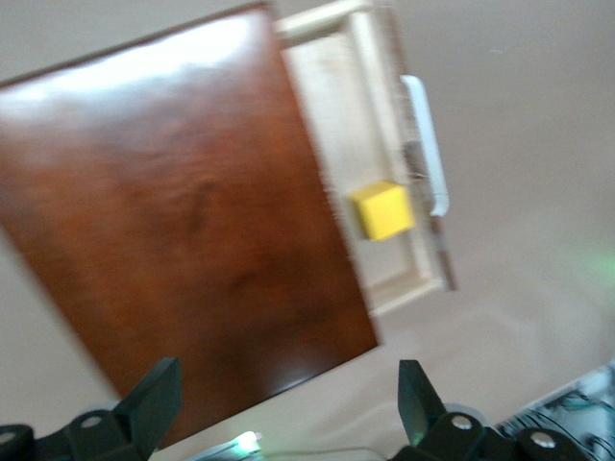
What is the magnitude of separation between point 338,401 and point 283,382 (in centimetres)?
34.2

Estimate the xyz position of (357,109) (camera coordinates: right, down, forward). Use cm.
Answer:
(5.3, -14.0, 41.6)

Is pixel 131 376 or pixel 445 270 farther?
pixel 445 270

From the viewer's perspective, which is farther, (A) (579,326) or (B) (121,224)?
(A) (579,326)

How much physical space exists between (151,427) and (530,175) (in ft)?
2.322

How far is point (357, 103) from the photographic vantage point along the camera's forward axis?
1.353 ft

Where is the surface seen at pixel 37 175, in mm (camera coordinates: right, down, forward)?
(-204, -45, 276)

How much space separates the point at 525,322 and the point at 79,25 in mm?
881

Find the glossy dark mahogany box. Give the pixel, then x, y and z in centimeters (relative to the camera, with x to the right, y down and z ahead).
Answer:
[183,211], at (-10.7, -1.9, 31.1)

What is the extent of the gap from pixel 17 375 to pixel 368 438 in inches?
23.64

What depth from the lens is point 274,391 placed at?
0.387 meters

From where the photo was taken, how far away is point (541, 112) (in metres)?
0.620

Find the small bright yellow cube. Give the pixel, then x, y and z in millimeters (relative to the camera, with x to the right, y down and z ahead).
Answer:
(383, 210), at (81, -26, 412)

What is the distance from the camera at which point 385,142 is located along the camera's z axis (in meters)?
0.400

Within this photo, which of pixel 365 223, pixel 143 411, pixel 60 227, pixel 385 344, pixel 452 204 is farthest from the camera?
pixel 385 344

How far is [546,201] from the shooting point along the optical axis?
0.676 m

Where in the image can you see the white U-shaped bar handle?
[428,154]

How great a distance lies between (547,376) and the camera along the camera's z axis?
815 millimetres

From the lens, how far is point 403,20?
0.519 metres

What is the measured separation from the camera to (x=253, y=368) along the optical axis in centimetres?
37.2
